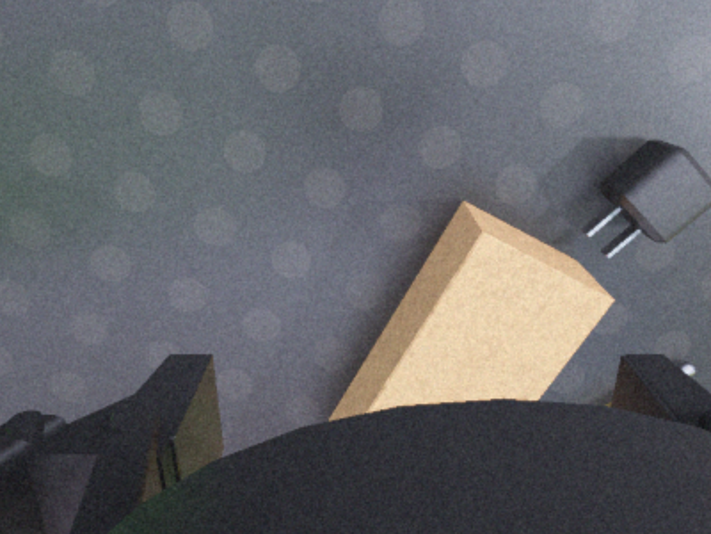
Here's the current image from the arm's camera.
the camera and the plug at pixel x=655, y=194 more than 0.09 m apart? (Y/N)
Y.

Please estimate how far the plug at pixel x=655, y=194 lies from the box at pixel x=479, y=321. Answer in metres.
0.078 m.

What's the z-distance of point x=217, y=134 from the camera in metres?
0.216 m.

